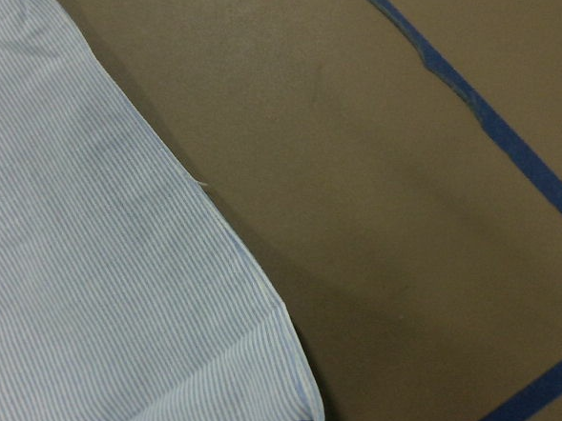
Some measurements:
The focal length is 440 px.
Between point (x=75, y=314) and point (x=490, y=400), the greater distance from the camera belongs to point (x=75, y=314).
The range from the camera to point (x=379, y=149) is 212 mm.
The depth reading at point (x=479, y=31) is 210 mm.
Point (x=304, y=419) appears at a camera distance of 176 mm.
